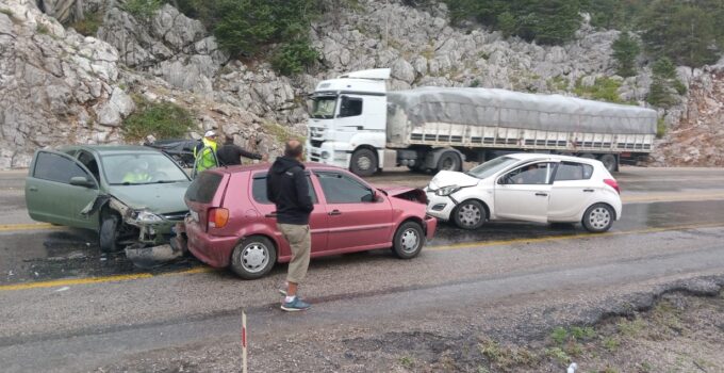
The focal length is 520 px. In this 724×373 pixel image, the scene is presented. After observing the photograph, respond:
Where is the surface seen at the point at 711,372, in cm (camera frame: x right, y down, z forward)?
(334, 177, 501)

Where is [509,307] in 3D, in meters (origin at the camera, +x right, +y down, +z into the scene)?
(1.74, 1.43, 6.20)

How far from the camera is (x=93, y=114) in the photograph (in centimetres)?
2383

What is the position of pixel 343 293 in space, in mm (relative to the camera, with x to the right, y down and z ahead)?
(-227, 1305, 6402)

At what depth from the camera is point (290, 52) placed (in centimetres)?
4159

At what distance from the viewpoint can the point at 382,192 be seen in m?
8.12

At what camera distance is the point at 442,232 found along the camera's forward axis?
10086mm

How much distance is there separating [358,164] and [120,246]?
11369mm

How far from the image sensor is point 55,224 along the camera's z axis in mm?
8797

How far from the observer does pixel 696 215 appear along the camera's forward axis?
43.9 feet

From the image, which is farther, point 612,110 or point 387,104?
point 612,110

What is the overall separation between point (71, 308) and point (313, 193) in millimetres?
3173

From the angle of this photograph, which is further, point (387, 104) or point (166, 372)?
point (387, 104)

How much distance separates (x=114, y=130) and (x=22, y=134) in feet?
11.5

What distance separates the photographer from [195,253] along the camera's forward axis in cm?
686

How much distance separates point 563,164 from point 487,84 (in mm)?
38212

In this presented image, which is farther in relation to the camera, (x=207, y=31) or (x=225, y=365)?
(x=207, y=31)

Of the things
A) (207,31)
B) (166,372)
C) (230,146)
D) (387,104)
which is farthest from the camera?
(207,31)

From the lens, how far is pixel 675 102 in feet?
137

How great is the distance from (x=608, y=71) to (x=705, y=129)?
52.1 feet

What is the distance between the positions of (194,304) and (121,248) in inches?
101

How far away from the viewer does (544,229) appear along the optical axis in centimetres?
1095

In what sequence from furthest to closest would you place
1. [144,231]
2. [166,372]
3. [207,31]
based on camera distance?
[207,31] > [144,231] > [166,372]
